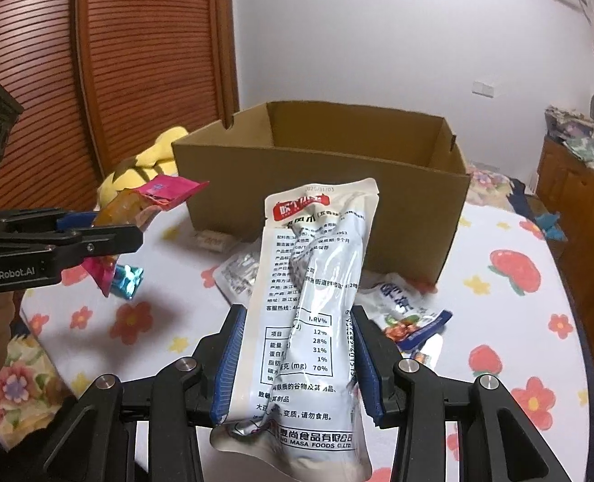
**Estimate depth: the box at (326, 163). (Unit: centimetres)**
It's about 22.4 cm away.

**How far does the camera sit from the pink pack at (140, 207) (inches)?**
Roughly 6.6 in.

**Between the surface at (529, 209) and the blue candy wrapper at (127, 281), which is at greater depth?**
The surface at (529, 209) is deeper.

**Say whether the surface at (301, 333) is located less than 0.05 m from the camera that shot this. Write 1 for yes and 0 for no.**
0

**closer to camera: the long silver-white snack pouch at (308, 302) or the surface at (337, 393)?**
Closer: the surface at (337, 393)

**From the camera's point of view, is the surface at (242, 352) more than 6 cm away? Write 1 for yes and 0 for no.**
1

